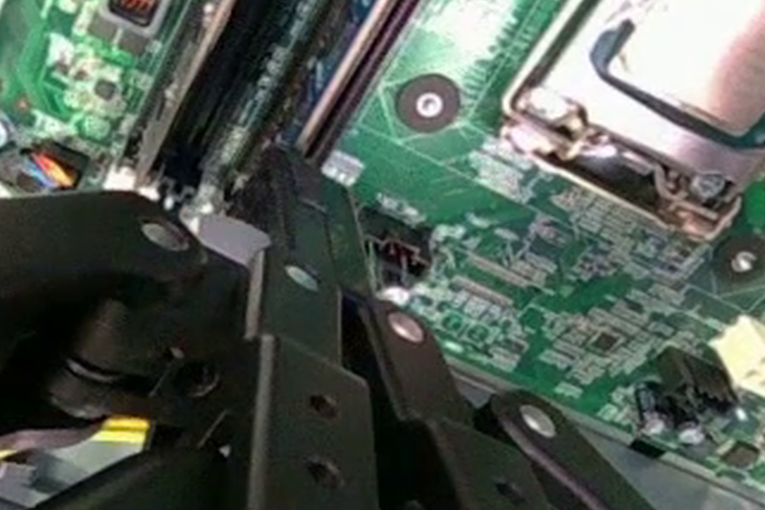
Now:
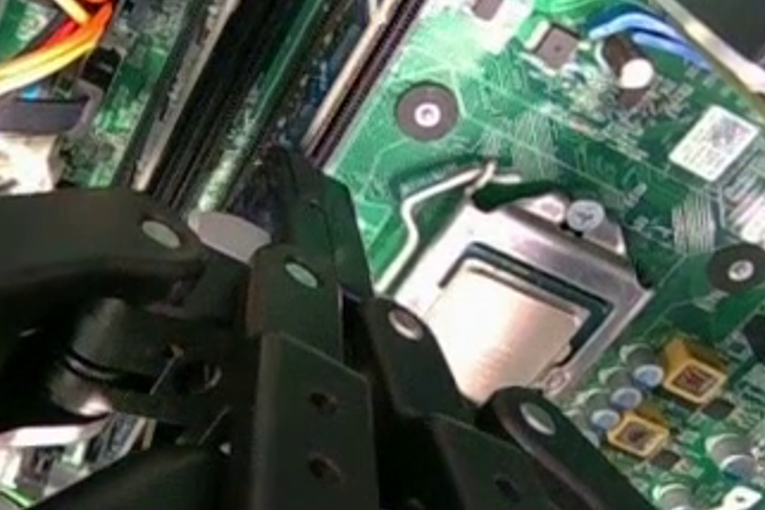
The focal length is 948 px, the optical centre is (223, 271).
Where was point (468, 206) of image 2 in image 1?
out of view
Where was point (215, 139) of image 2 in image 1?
out of view
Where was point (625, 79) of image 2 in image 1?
out of view
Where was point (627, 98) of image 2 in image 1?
out of view
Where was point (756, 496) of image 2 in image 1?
out of view
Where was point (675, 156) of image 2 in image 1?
out of view
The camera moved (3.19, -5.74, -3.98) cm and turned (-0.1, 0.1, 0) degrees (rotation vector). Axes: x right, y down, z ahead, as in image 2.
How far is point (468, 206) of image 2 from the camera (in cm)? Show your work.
In image 1: out of view, so can't triangulate
Depth by eye ≈ 18.6 cm
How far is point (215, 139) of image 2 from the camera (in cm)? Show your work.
In image 1: out of view, so can't triangulate
Depth by eye ≈ 18.4 cm
